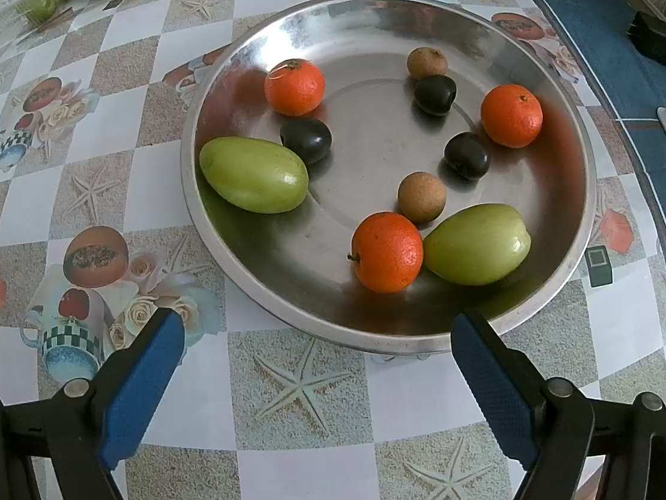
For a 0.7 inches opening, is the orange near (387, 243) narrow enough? no
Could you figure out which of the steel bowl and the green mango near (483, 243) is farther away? steel bowl
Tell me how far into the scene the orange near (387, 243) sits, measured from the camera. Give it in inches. 6.2
